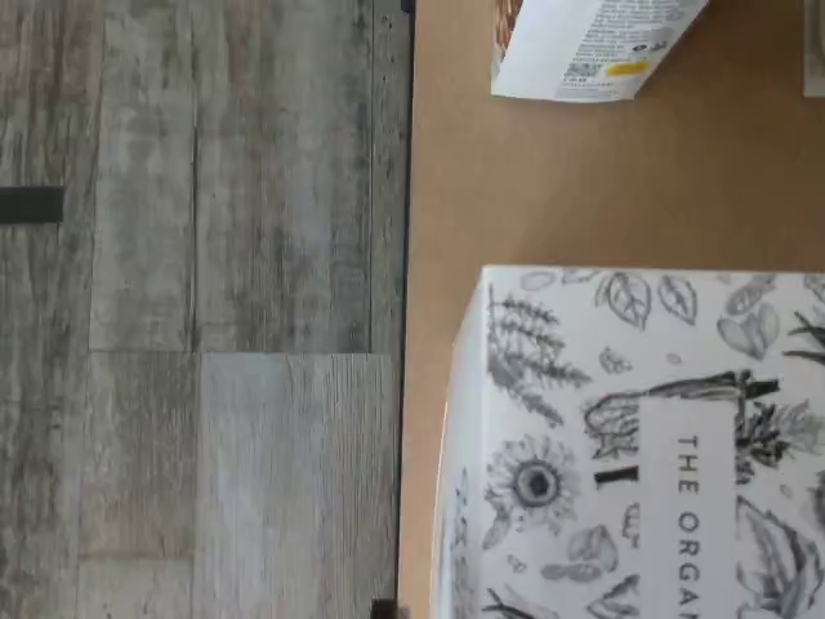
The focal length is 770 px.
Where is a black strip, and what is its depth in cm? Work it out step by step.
Location: (23, 205)
Opposite edges: (32, 187), (32, 223)
Size in the image = 223 - 187 = 36 px
Real size ≈ 1.8 cm
Distance = focal length × real size / size in the image = 770 × 1.8 / 36 = 38.5 cm
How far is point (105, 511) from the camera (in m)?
0.370
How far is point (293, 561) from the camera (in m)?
0.370
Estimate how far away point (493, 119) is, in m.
0.317
